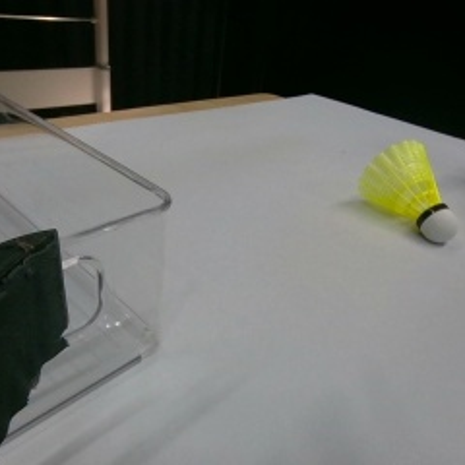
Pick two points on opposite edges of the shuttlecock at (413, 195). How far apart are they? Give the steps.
Actual span ≈ 4.9 cm
Edge pixels: (379, 211), (436, 186)
Apparent span = √((436 - 379)² + (211 - 186)²) = 62 px
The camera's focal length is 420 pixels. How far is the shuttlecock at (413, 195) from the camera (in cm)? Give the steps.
Depth = focal length · actual span / apparent span = 420 · 4.9 / 62 = 33.2 cm
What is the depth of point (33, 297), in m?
0.078
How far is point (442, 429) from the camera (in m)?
0.185
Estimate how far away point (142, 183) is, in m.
0.173
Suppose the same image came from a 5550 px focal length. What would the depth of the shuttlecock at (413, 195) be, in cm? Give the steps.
Depth = focal length · actual span / apparent span = 5550 · 4.9 / 62 = 438.6 cm
